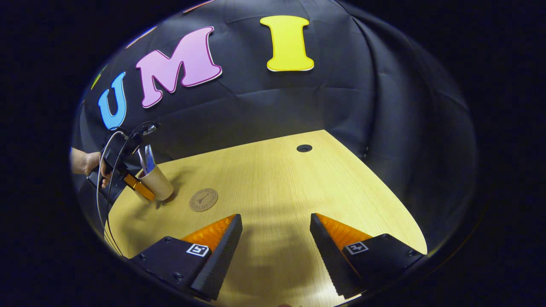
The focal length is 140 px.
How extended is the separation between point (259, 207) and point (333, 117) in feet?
1.557

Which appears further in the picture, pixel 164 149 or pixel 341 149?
pixel 164 149

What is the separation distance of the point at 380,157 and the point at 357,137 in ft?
0.465

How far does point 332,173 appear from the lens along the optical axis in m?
0.314

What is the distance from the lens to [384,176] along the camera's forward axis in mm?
434

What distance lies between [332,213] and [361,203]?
0.219 ft

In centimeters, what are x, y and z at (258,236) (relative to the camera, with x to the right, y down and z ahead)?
(-2.6, 15.6, 20.1)

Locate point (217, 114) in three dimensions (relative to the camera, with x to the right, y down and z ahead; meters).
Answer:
(-0.206, -0.178, 0.454)

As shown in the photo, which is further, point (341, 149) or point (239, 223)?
point (341, 149)

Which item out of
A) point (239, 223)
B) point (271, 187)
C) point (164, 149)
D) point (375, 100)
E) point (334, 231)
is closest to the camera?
point (334, 231)

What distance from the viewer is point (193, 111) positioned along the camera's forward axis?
1.383 ft

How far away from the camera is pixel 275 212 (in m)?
0.245

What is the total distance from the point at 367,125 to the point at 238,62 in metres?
0.563

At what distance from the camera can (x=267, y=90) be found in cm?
41.7

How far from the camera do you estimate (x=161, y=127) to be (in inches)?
16.77

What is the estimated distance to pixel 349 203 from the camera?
22.5cm

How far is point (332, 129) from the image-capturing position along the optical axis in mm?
530

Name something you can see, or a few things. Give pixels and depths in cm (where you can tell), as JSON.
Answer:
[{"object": "cup", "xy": [155, 182]}, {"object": "coaster", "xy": [204, 199], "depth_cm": 30.3}]
